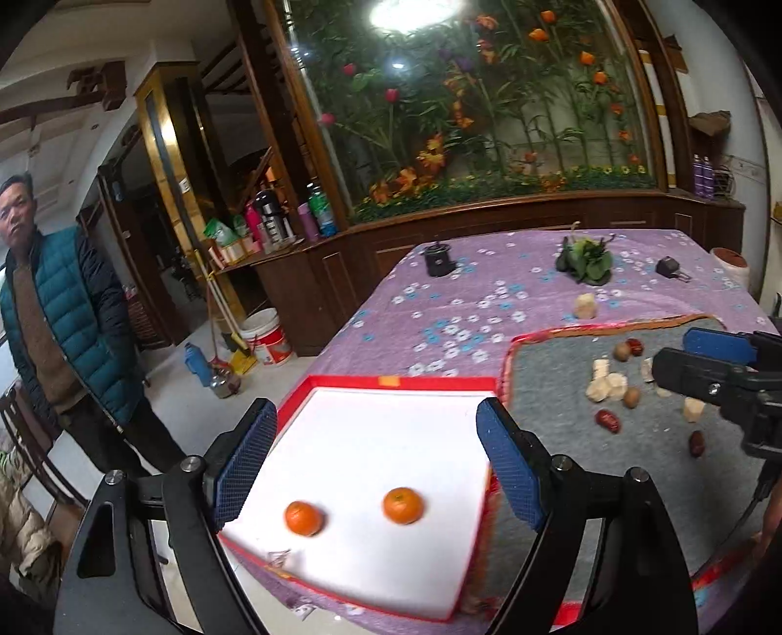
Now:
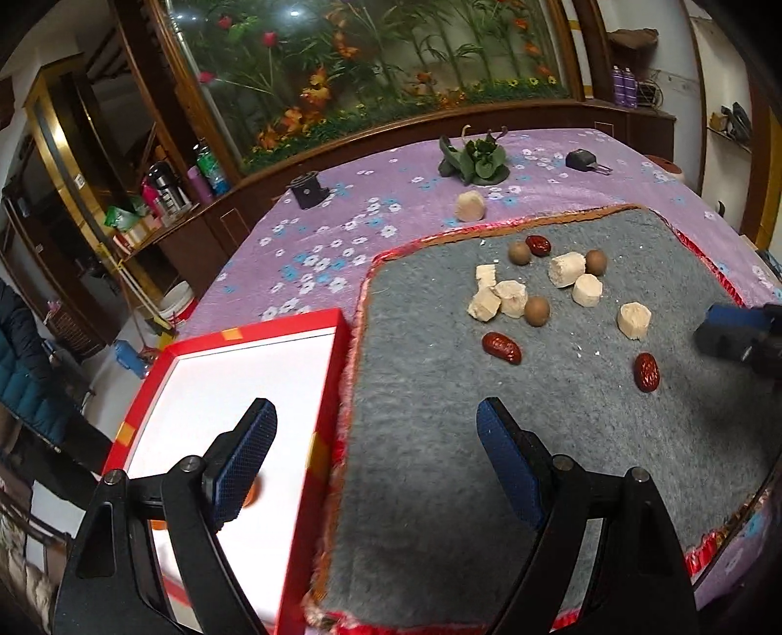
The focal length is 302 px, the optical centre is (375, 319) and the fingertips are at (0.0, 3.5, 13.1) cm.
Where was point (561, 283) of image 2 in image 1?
[648, 378]
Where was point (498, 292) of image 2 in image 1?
[609, 381]
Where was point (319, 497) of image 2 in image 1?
[483, 514]
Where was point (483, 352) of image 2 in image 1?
[595, 423]
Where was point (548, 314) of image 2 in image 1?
[638, 400]
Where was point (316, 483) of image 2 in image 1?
[482, 507]
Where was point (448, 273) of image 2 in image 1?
[571, 362]
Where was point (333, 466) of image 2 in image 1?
[489, 494]
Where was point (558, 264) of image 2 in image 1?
[648, 364]
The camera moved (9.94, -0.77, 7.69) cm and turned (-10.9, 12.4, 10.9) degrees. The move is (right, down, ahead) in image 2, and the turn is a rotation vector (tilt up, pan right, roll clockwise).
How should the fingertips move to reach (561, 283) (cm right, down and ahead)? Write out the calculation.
Match in image 1: (648, 378)
Lens distortion: too large to triangulate
Depth ~ 22.3 cm
Right of the camera ~ 16.0 cm
Down from the camera ~ -3.1 cm
Offset = (right, down, depth) - fingertips = (16.0, -3.1, 22.3) - (0.0, 3.5, 13.1) = (16.0, -6.6, 9.2) cm
Would closing now pinch that exact spot? no
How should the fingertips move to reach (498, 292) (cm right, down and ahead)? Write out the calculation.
Match in image 1: (609, 381)
Lens distortion: too large to triangulate
Depth ~ 22.7 cm
Right of the camera ~ 9.9 cm
Down from the camera ~ -2.2 cm
Offset = (right, down, depth) - fingertips = (9.9, -2.2, 22.7) - (0.0, 3.5, 13.1) = (9.9, -5.7, 9.6) cm
Would closing now pinch that exact spot? no
